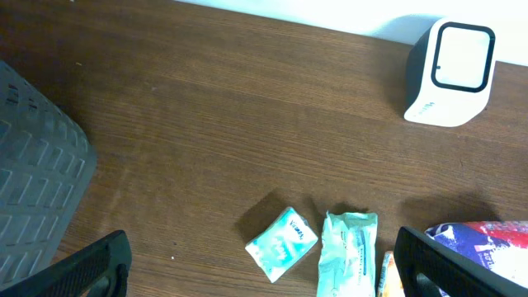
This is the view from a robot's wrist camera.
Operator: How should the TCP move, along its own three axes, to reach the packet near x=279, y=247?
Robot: right by 1.8 centimetres, down by 17.0 centimetres and forward by 16.2 centimetres
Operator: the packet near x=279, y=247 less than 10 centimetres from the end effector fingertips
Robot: no
